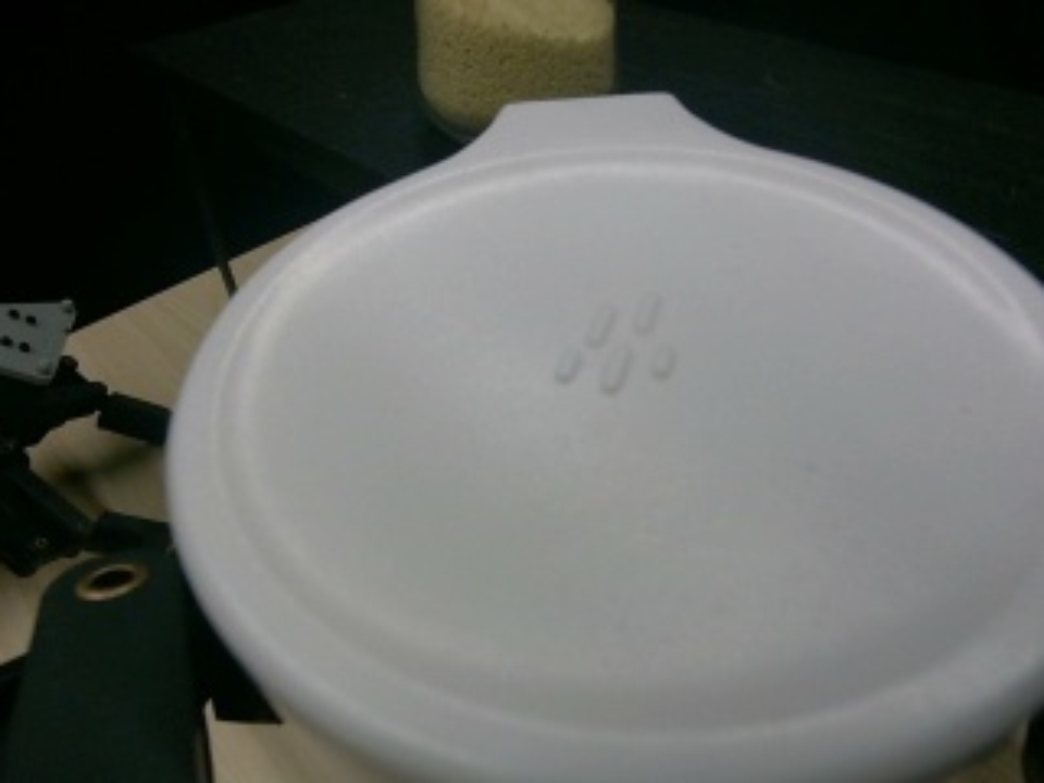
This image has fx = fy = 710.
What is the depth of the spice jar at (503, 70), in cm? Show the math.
Physical size ≈ 5.7 cm
Edges: (419, 70), (614, 70)
Size in pixels = 614 − 419 = 195 px
Depth = focal length × physical size / size in pixels = 710 × 5.7 / 195 = 20.8 cm
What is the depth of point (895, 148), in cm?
22.9
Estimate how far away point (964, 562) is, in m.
0.06
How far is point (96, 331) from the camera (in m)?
0.49
